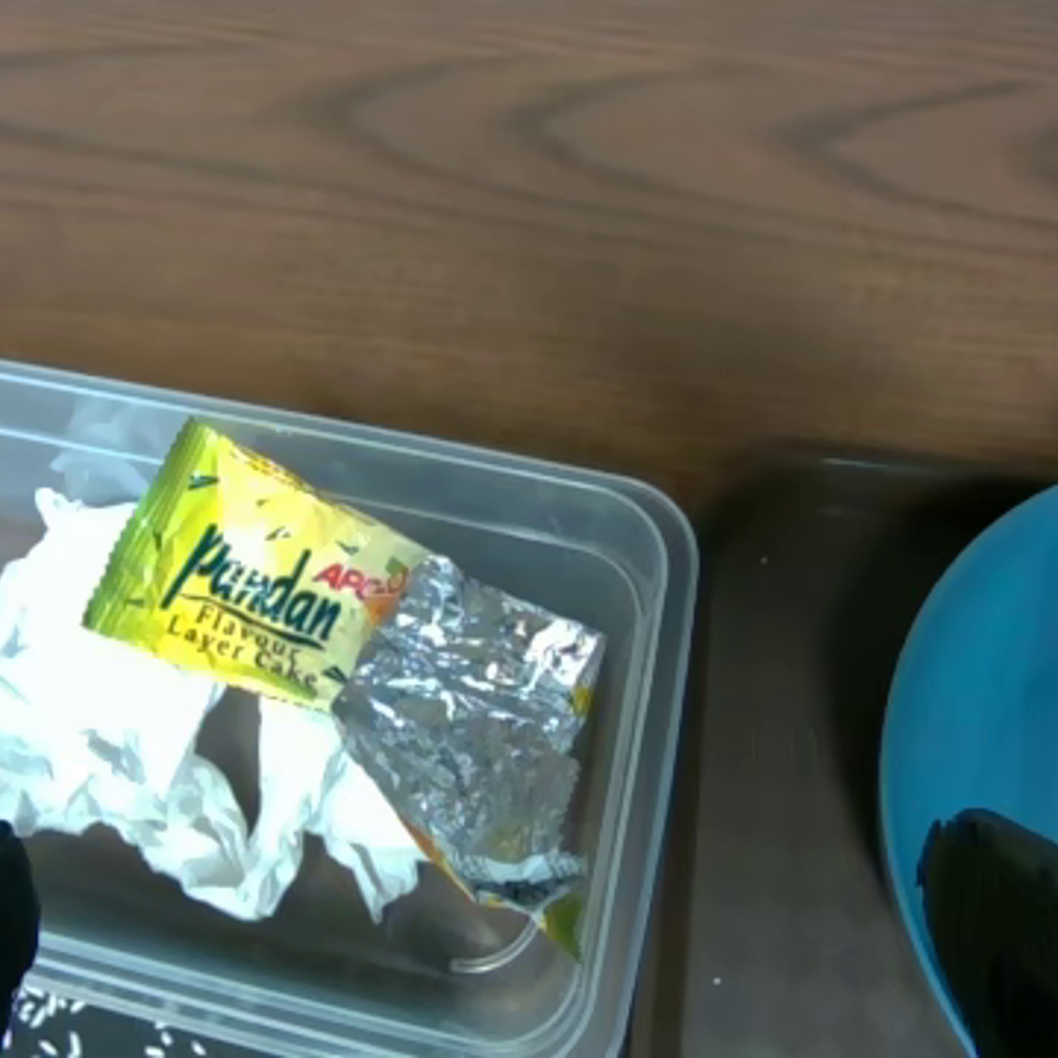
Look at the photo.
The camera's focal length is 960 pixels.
(1) Suppose the fingers open to 4 cm. Is the yellow-green snack packet narrow enough to slip between them? (yes/no)
Solution: No.
(2) Picture the camera frozen in place: which way must the yellow-green snack packet move to reach the horizontal centre of the image?
Solution: Right.
